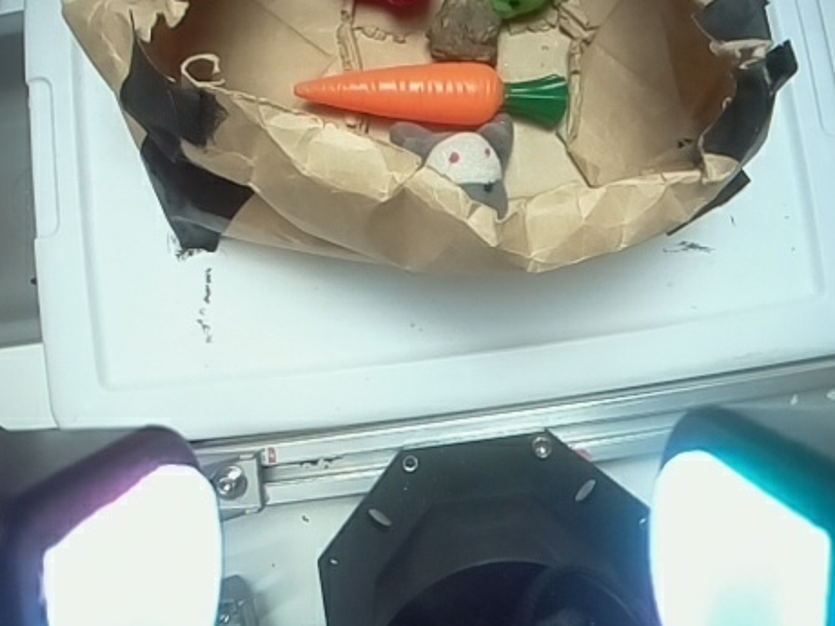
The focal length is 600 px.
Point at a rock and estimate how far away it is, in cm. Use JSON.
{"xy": [463, 31], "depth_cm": 27.9}
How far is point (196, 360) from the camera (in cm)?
28.9
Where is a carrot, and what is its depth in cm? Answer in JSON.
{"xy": [411, 91], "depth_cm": 27.6}
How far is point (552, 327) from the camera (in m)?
0.289
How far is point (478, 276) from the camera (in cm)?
29.0
